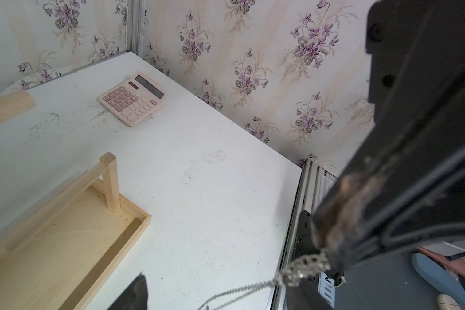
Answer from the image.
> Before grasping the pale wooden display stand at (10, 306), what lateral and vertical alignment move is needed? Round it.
29 centimeters to the left / 20 centimeters down
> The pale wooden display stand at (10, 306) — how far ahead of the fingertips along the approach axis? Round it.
approx. 11 centimeters
